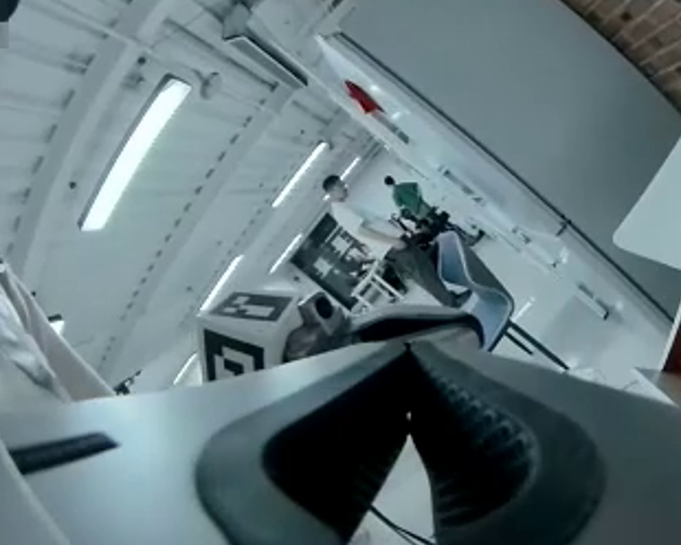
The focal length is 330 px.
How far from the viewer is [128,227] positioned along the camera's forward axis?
121.66 inches

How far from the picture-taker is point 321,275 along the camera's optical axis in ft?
15.48

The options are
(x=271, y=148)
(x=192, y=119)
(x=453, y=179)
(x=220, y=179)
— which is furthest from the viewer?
(x=271, y=148)

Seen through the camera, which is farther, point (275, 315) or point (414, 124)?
point (414, 124)

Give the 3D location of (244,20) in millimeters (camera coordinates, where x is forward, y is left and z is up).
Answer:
(1820, 719, 1588)

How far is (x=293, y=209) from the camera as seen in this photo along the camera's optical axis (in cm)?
456.4

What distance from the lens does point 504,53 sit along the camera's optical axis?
2.183ft

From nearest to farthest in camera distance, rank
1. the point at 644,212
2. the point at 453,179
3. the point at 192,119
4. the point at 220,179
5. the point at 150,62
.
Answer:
the point at 644,212 → the point at 453,179 → the point at 150,62 → the point at 192,119 → the point at 220,179

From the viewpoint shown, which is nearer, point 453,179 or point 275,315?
point 275,315

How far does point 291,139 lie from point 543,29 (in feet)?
12.79

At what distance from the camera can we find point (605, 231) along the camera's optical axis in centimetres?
71.7

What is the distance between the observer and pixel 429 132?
0.84m

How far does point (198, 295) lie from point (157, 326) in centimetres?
76.2

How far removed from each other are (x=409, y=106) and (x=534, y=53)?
37.9 cm

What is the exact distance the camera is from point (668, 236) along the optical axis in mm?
308

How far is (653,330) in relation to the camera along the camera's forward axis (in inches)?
30.71

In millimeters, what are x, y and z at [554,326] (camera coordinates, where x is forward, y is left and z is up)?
(1597, -1123, -345)

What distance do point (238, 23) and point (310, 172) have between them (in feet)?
8.48

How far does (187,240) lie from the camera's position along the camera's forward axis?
12.516 feet

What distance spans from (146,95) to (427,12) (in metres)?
2.19

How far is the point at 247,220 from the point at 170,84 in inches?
124.49

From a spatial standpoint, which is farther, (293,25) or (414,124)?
(293,25)

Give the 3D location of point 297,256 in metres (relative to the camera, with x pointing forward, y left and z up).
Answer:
(4.724, 0.592, 0.218)
